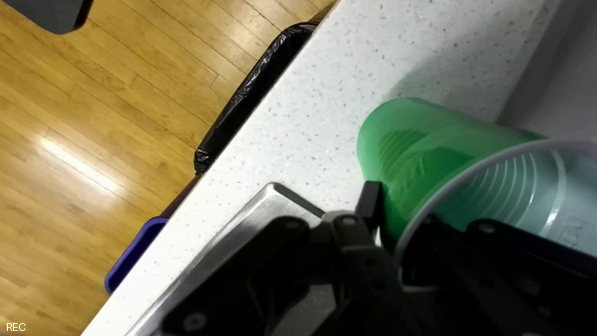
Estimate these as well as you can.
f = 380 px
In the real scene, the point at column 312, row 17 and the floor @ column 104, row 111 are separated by 771 millimetres, point to point.
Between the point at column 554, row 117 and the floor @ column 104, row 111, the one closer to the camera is the point at column 554, row 117.
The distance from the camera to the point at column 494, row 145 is 118 millimetres.
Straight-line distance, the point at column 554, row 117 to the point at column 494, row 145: 159 millimetres.
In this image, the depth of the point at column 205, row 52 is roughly 1138 millimetres.
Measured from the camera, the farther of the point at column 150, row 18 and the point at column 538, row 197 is the point at column 150, row 18.
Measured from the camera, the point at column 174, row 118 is 1265 millimetres away.
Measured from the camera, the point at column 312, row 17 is 1032 millimetres away.
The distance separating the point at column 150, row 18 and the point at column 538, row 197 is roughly 1176 millimetres.
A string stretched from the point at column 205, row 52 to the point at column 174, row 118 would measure 260 millimetres.
